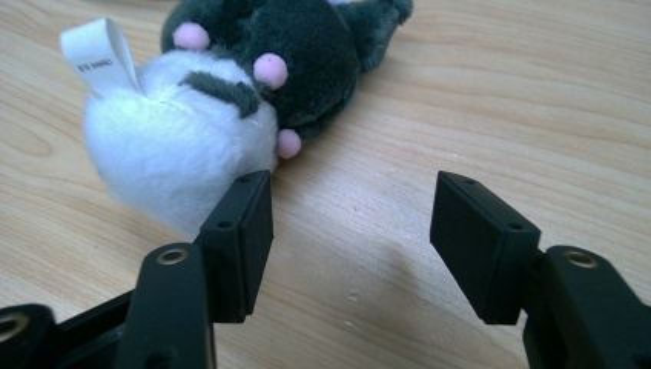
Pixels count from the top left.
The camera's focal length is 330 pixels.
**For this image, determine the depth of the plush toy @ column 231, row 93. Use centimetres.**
9.4 cm or so.

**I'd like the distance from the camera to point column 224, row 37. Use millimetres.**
That's 105 mm.

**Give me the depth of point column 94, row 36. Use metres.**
Maybe 0.079 m.

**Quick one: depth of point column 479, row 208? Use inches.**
About 3.0 in.

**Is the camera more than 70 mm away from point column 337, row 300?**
yes

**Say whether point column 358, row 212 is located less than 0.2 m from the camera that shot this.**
yes

